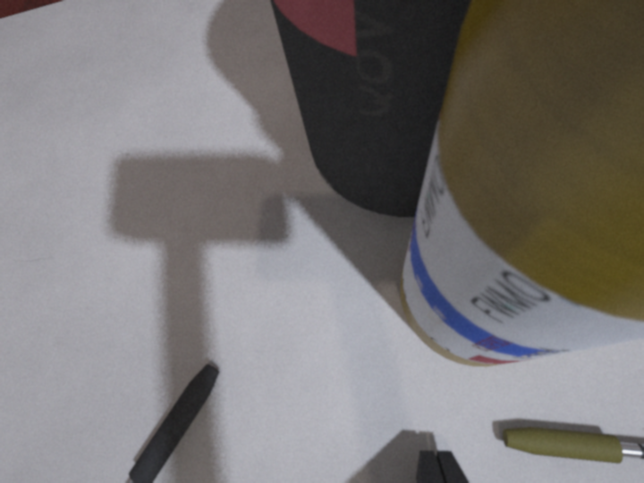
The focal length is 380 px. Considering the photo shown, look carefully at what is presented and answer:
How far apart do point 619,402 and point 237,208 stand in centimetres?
13.5

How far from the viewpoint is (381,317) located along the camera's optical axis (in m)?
0.124

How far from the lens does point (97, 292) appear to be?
14.1cm

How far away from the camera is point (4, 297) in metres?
0.145

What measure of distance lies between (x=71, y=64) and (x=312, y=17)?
0.569ft

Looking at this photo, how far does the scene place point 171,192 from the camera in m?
0.152

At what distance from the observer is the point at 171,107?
0.552 feet

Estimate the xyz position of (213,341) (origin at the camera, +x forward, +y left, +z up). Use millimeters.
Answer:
(128, 37, -34)

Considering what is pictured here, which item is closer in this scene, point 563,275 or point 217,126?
point 563,275

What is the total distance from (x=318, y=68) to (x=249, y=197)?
2.88 inches

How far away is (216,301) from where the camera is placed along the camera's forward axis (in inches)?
5.25

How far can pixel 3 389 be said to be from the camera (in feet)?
0.432

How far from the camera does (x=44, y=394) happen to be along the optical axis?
0.129 m

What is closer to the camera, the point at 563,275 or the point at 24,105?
the point at 563,275

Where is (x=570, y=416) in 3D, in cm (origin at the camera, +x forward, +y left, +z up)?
(10.8, -7.0, -4.9)

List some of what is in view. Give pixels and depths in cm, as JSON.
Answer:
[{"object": "plug", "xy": [571, 444], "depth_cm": 10.0}, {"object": "can", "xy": [371, 90], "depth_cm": 7.9}, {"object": "bottle", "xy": [534, 186], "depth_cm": 3.2}]

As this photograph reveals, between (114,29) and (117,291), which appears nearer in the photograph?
(117,291)
